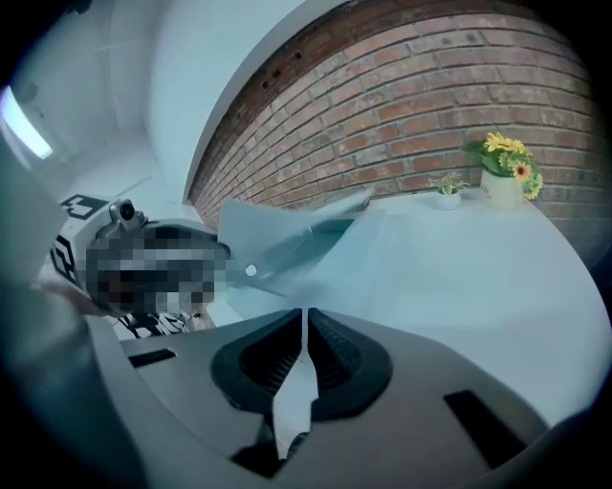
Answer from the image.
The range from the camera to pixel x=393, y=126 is 33 cm.
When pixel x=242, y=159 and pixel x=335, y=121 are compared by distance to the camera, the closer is pixel x=335, y=121.
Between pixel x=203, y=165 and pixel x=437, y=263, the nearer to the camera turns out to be pixel x=437, y=263.
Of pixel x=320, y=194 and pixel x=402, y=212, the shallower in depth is pixel x=402, y=212.
